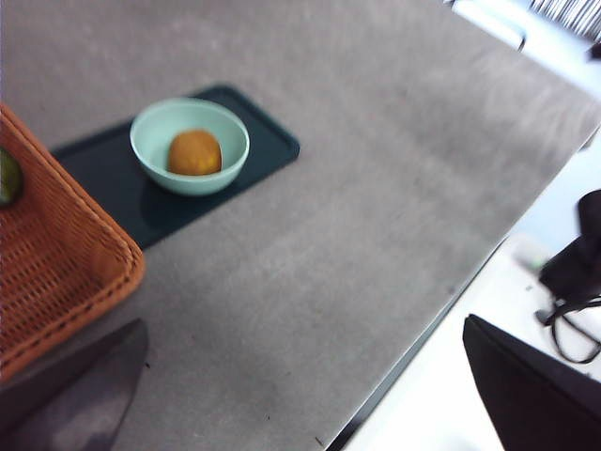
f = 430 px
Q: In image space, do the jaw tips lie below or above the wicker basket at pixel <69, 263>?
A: Below
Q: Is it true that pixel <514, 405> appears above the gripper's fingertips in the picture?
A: No
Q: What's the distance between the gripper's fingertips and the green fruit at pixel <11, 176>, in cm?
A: Approx. 38.7 cm
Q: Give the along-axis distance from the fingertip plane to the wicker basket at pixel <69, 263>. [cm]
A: Approx. 25.0 cm
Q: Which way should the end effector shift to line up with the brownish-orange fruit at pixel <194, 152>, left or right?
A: Left
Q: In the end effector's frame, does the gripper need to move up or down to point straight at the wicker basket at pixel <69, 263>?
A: Down
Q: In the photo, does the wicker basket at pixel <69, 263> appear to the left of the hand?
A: Yes
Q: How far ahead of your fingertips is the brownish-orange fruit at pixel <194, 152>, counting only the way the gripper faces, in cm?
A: Approx. 34.6 cm
